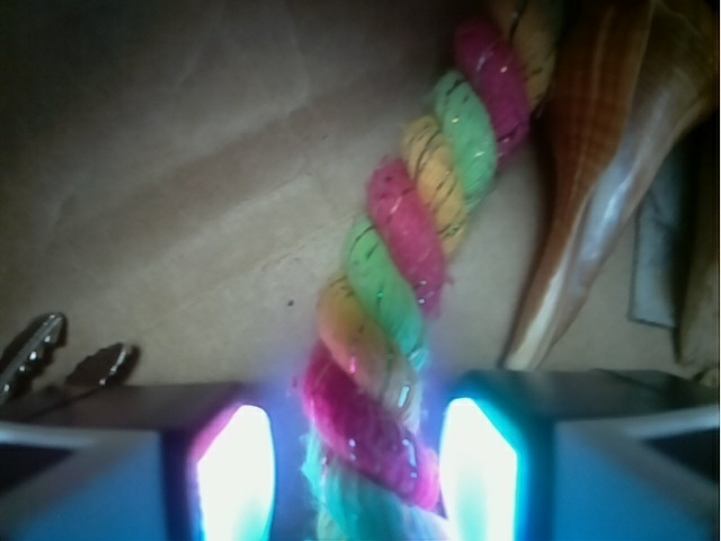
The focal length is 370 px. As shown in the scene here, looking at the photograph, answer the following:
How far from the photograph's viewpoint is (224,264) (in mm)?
64

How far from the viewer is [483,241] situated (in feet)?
0.221

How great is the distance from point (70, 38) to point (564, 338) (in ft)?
0.322

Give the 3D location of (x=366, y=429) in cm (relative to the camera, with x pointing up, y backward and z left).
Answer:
(-2.3, -5.5, -0.4)

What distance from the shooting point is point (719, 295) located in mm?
60

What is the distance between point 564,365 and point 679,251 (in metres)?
0.034

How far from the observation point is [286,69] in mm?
61

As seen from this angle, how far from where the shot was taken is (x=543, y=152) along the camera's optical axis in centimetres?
6.6

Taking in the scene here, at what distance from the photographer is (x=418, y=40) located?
0.205 feet

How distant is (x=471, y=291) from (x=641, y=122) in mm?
38

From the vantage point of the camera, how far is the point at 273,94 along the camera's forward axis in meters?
0.062

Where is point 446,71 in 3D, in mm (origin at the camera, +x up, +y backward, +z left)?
(36, -63, -18)

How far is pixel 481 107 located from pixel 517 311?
36 millimetres

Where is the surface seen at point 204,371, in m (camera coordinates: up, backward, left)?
(-0.016, -0.062, 0.023)

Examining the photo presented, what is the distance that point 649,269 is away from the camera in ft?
0.222

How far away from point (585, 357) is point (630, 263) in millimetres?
21

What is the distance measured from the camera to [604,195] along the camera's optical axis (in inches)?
2.29

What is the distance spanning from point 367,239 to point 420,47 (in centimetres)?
3.5
